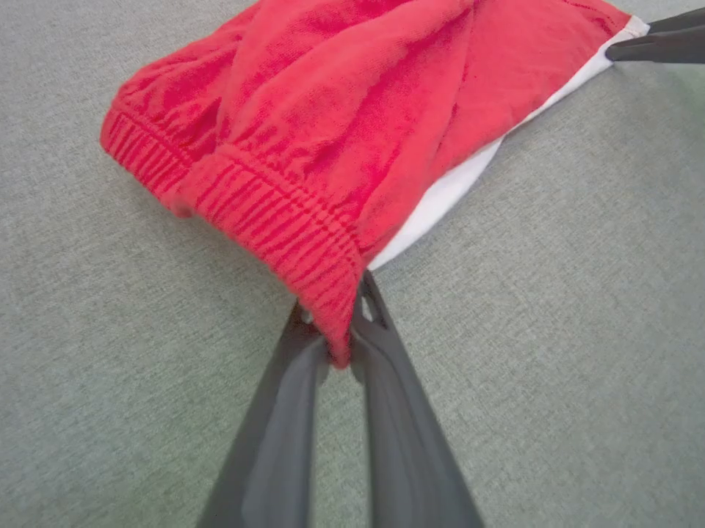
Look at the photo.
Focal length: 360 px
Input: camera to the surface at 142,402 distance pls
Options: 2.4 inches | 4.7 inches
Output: 4.7 inches
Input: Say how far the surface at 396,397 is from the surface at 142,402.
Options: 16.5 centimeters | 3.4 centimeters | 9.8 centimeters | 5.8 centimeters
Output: 9.8 centimeters
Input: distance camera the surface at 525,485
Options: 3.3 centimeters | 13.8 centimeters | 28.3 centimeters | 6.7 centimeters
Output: 13.8 centimeters
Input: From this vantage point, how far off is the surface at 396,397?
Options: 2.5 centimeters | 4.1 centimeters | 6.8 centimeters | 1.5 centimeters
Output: 6.8 centimeters
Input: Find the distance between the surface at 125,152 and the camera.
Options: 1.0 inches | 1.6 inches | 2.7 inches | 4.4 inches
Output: 4.4 inches
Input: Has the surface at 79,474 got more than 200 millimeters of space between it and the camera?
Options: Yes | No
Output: No
